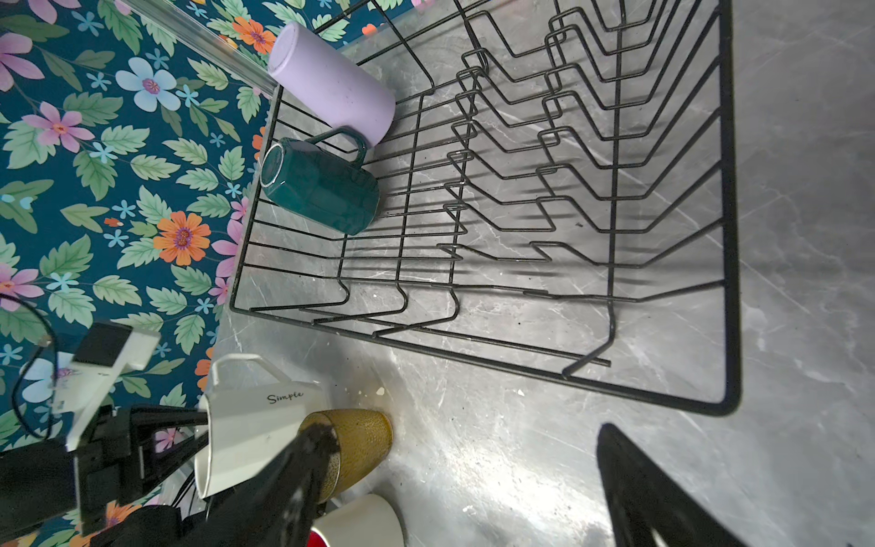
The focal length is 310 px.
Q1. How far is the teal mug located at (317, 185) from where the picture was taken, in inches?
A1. It's 13.0 in away.

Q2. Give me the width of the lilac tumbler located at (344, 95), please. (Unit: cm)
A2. Looks like 7.1 cm.

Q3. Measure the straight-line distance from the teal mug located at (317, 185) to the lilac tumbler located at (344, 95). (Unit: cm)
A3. That's roughly 11.0 cm.

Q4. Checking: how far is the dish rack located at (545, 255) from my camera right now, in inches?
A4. Roughly 11.3 in from the viewpoint.

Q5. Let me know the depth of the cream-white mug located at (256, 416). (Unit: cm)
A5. It's 29.9 cm away.

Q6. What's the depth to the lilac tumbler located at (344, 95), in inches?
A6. 14.1 in from the camera.

